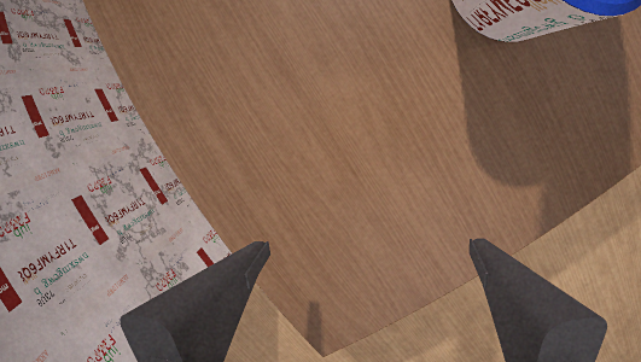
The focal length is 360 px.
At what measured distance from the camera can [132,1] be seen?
223 millimetres

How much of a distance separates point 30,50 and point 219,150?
0.506m

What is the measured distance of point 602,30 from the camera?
0.589 ft

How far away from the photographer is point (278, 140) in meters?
0.232

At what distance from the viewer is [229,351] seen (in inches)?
44.04

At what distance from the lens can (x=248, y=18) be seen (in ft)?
0.708

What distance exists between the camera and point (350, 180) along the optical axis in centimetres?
23.2

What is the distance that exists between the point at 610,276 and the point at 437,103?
113.3 centimetres

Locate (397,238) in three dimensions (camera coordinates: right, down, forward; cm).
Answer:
(5.1, 3.9, 23.7)

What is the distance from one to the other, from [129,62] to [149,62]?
1.8cm

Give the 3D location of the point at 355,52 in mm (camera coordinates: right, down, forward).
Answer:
(19, -78, 212)

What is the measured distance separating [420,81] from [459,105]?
29 mm

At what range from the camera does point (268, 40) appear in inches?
8.56

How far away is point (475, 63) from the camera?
0.663ft

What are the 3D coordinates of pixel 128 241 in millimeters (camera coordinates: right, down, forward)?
(-288, 86, 488)

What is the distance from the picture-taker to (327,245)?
246 mm
